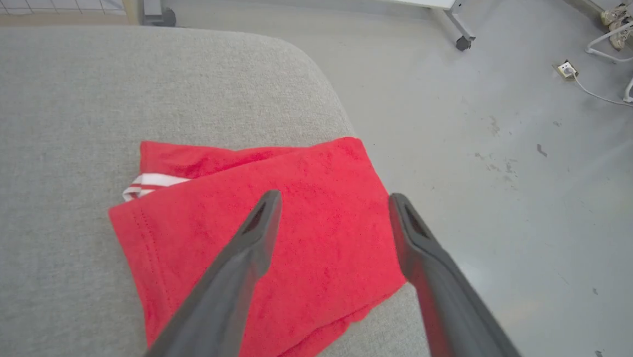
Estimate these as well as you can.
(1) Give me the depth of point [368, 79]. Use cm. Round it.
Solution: 92 cm
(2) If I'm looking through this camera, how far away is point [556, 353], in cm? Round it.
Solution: 62 cm
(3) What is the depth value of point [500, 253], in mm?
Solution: 714 mm
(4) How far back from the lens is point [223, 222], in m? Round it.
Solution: 0.18 m
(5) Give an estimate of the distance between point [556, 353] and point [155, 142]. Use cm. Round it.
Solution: 93 cm
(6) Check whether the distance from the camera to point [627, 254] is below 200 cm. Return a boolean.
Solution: true
